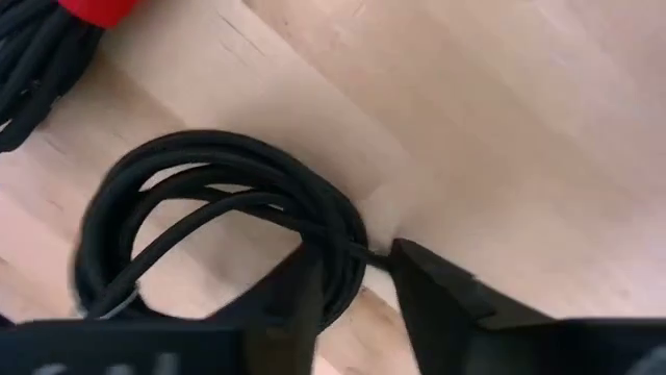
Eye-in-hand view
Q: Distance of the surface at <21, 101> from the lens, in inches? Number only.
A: 3.6
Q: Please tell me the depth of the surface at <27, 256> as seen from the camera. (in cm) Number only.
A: 15.8
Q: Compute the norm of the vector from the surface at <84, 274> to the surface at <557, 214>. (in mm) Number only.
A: 132
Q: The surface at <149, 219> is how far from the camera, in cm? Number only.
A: 11.3
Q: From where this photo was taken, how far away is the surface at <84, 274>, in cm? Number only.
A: 9.3
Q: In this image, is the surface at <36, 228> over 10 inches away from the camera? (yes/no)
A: No
